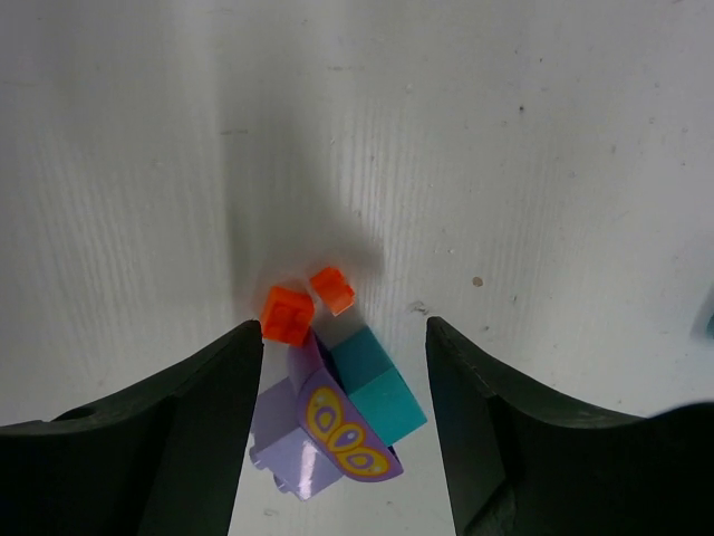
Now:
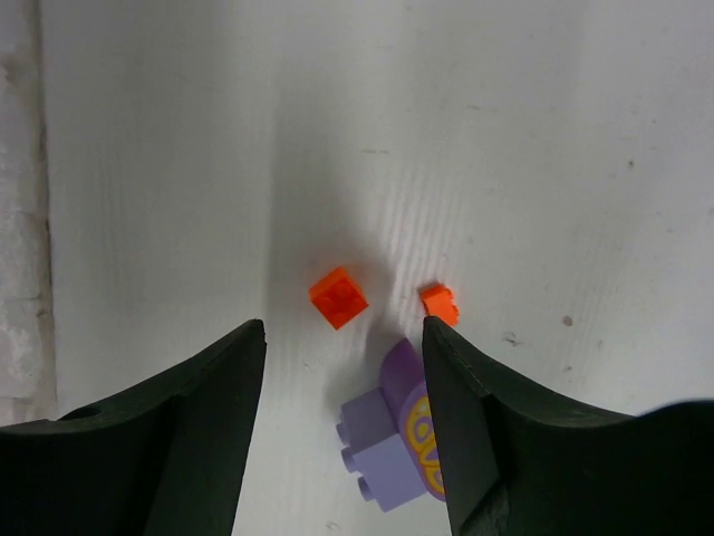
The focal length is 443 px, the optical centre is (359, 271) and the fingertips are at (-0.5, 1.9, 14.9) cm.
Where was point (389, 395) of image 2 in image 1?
[292, 385]
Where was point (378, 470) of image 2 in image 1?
[287, 463]
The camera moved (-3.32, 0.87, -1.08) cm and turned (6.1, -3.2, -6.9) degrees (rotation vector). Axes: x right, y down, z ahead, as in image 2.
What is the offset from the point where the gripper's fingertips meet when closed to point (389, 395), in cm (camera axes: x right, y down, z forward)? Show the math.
Same point in image 1: (292, 385)
Lens distortion: small
Corrected for the turn = (292, 385) rotated by (-6.1, 3.2, 6.9) degrees = (299, 428)
Disparity in x = 299 - 389 = -90 px
Pixels from centre = 299 - 359 = -60 px
Depth = (focal length × move right - pixels from centre × move ahead) / disparity = (443 × (-3.32) - (-60) × (-1.08)) / (-90) = (-1470.76 - 64.8) / (-90) = -1535.56 / (-90) = 17.1 cm
Right of the camera = (x - centre x) × depth / focal length = (389 - 359) × 17.1 / 443 = 1.2 cm
Down from the camera = (y - centre y) × depth / focal length = (395 - 271) × 17.1 / 443 = 4.8 cm
Offset = (right, down, depth) - fingertips = (1.2, 4.8, 17.1) - (-0.5, 1.9, 14.9) = (1.7, 2.9, 2.2) cm
Between the fingers? no
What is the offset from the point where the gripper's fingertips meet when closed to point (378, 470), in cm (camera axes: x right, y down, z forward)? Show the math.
Same point in image 1: (287, 463)
Lens distortion: small
Corrected for the turn = (287, 463) rotated by (-6.1, 3.2, 6.9) degrees = (283, 510)
Disparity in x = 283 - 378 = -95 px
Pixels from centre = 283 - 359 = -76 px
Depth = (focal length × move right - pixels from centre × move ahead) / disparity = (443 × (-3.32) - (-76) × (-1.08)) / (-95) = (-1470.76 - 82.08) / (-95) = -1552.84 / (-95) = 16.3 cm
Right of the camera = (x - centre x) × depth / focal length = (378 - 359) × 16.3 / 443 = 0.7 cm
Down from the camera = (y - centre y) × depth / focal length = (470 - 271) × 16.3 / 443 = 7.3 cm
Offset = (right, down, depth) - fingertips = (0.7, 7.3, 16.3) - (-0.5, 1.9, 14.9) = (1.2, 5.4, 1.4) cm
Between the fingers? no
